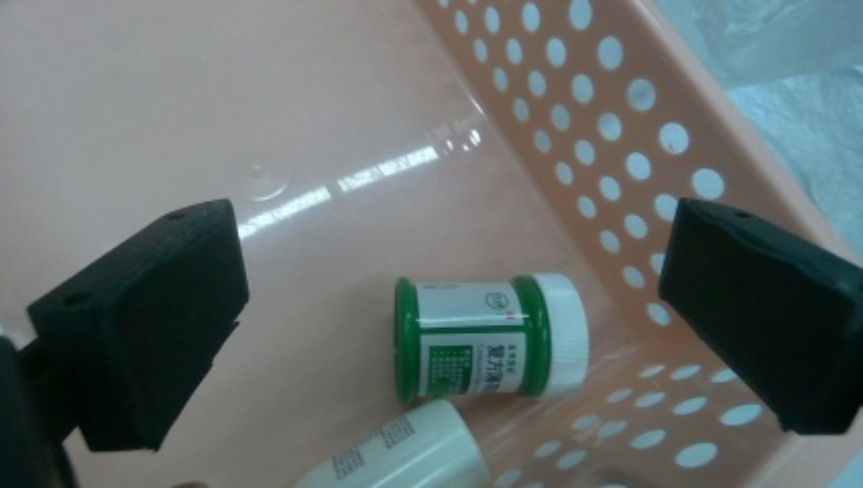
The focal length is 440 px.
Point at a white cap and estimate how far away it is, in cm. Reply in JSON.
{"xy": [562, 334], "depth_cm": 12.6}
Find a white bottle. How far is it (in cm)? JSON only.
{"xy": [408, 452], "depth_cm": 12.2}
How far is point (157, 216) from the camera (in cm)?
15.8
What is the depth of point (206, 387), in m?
0.15
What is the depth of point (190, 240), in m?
0.07
